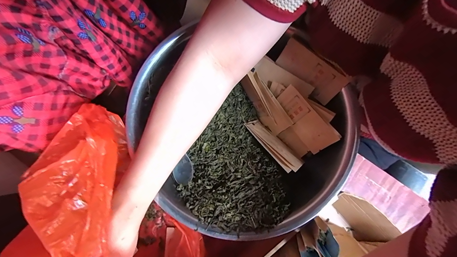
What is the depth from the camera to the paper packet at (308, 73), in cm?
32.9
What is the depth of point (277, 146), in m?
0.354
